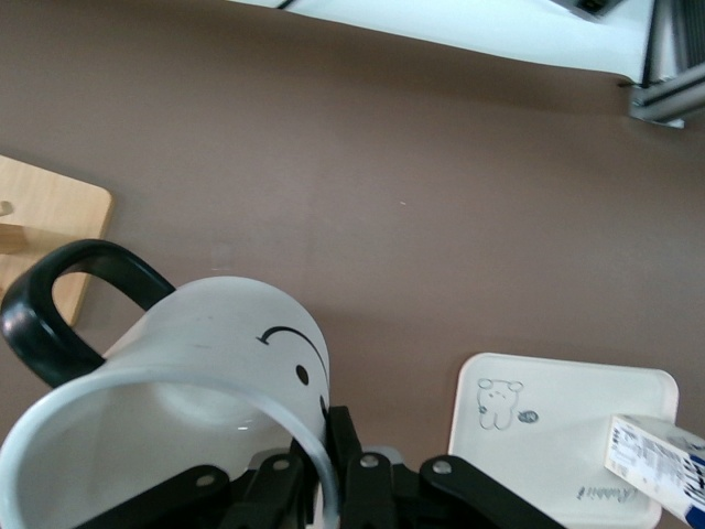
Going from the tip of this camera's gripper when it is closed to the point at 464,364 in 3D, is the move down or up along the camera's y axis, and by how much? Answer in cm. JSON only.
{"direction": "down", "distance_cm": 5.4}

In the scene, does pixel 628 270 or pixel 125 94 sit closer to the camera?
pixel 125 94

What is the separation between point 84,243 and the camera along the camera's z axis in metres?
0.14

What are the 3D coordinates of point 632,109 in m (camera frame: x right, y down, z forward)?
(0.357, -0.206, 0.545)

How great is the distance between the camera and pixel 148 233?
18.22 inches

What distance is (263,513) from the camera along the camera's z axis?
9.0 centimetres

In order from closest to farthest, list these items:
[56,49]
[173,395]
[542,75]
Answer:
[173,395], [56,49], [542,75]

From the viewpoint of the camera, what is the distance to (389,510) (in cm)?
9.0

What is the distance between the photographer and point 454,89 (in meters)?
0.51

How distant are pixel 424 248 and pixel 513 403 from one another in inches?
8.93

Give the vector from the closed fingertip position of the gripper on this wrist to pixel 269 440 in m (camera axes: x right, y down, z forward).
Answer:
(-0.031, 0.020, 0.041)

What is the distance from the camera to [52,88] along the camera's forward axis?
443mm

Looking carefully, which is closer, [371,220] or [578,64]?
[371,220]

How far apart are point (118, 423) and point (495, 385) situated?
463mm

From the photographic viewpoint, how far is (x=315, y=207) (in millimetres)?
489

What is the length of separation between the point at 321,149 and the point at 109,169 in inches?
9.01

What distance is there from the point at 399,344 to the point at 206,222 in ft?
0.86

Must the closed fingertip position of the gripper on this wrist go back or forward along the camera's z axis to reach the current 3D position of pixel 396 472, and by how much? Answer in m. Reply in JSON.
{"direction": "back", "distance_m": 0.050}

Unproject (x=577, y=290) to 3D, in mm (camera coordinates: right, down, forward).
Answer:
(284, 27, 544)

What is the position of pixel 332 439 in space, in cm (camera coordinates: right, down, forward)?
(-0.8, 5.4, 13.4)

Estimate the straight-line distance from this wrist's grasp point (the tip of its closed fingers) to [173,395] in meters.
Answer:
0.08

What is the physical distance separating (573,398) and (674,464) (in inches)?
4.61

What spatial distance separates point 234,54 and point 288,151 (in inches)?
4.75

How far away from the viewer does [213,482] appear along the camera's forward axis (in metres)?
0.11

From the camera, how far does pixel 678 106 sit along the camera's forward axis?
1.681ft

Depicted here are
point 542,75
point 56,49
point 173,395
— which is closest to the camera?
point 173,395
